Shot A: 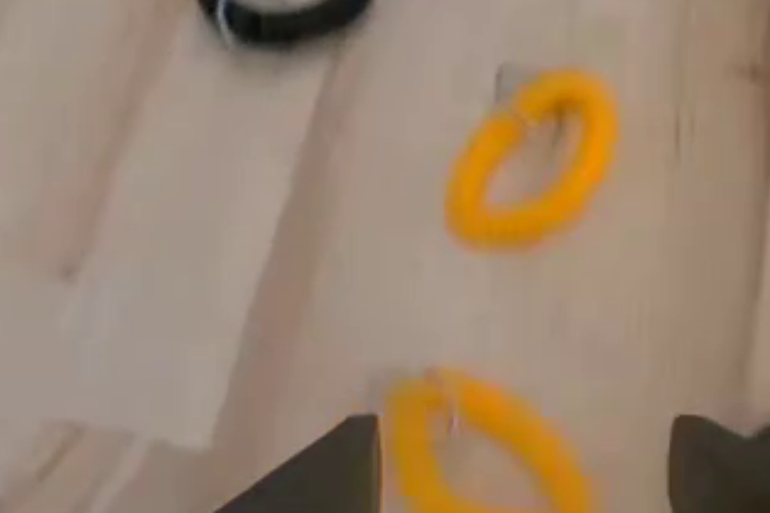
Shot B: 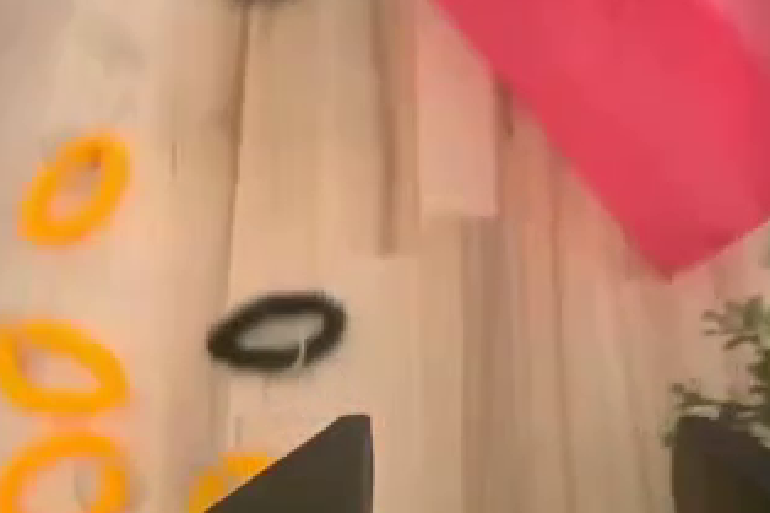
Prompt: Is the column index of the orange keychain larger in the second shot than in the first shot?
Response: no

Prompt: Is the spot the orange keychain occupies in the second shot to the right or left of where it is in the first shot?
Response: left

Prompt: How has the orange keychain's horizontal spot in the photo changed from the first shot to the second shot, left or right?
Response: left

